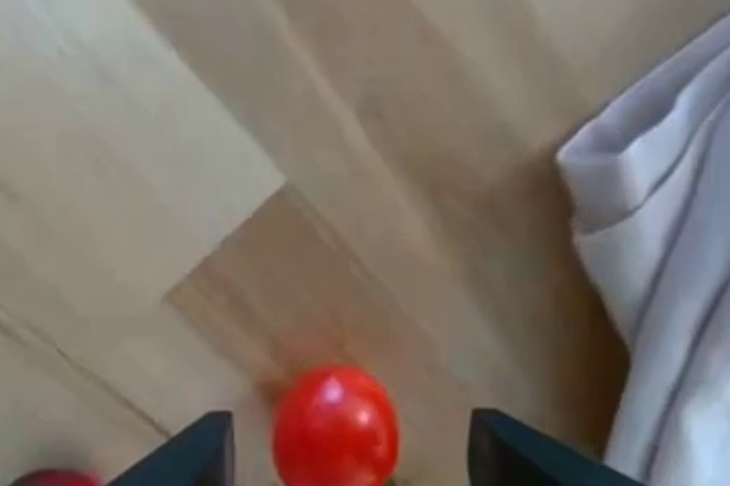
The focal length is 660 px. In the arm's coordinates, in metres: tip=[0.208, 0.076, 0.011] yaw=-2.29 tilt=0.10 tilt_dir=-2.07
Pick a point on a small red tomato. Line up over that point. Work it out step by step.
Small red tomato: pixel (334, 423)
Going straight down, the gripper lands at: (346, 399)
Gap right in the image ≈ -0.002 m
Gap up in the image ≈ -0.004 m
Image right, in the arm's axes = (cos(yaw), sin(yaw)) = (cos(-2.29), sin(-2.29)) = (-0.659, -0.752)
Image up, in the arm's axes = (-sin(yaw), cos(yaw)) = (0.752, -0.659)
Move = gap right * image right + gap up * image up = -0.002 * (-0.659, -0.752) + (-0.004) * (0.752, -0.659) = (-0.002, 0.004) m
Goal = tip + move = (0.208, 0.076) + (-0.002, 0.004) = (0.206, 0.080) m
Length of the move = sqrt((-0.002)^2 + 0.004^2) = 0.004 m
Lined up to begin with (within 0.02 m)? 0.004 < 0.02, so yes
